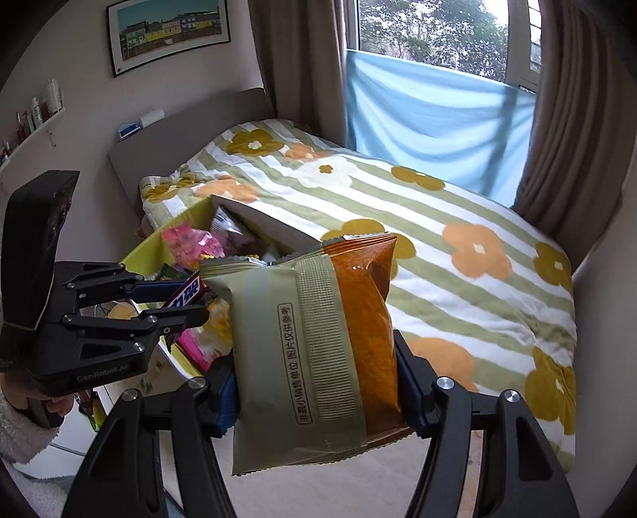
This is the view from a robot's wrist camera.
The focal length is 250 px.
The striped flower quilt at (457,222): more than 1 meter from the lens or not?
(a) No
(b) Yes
(a) No
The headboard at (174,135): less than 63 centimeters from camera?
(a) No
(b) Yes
(a) No
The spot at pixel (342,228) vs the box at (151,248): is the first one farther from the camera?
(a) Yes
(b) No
(a) Yes
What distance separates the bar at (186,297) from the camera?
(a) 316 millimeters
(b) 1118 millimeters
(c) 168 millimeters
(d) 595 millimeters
(c) 168 millimeters
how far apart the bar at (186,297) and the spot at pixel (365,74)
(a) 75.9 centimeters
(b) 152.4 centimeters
(b) 152.4 centimeters
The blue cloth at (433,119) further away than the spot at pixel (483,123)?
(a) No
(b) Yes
(b) Yes
